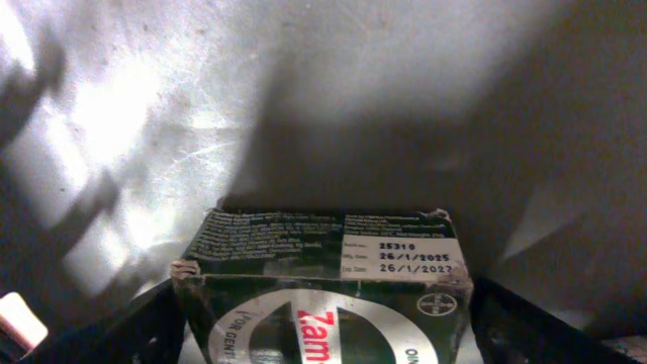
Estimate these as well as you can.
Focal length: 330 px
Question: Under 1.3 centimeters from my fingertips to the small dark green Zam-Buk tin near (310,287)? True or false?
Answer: false

